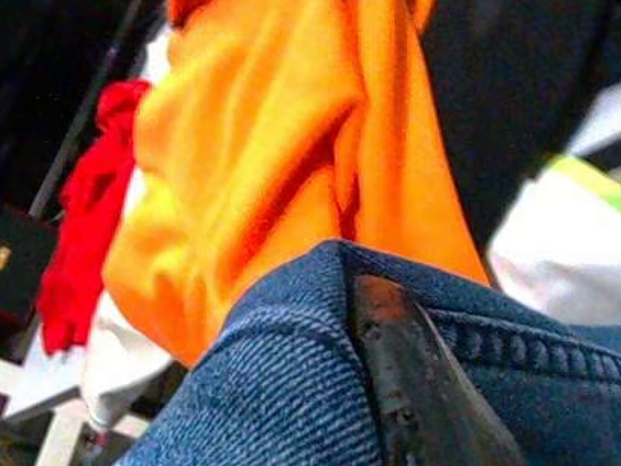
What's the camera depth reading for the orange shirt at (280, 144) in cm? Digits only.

23.6

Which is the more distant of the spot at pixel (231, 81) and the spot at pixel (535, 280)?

spot at pixel (231, 81)

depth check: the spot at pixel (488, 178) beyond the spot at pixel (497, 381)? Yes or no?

Yes.

